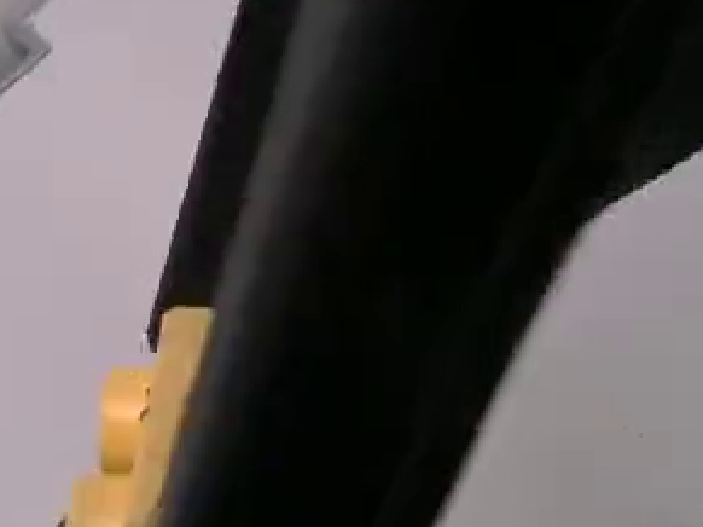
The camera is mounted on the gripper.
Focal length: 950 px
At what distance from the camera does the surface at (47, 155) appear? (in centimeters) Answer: It's 36.0 centimeters away.
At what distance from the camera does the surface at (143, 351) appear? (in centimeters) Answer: It's 29.9 centimeters away.
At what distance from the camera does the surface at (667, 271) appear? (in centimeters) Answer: It's 27.6 centimeters away.
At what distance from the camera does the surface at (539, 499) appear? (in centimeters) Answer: It's 25.1 centimeters away.
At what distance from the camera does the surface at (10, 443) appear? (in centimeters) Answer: It's 29.2 centimeters away.
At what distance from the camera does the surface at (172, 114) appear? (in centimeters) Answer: It's 35.6 centimeters away.
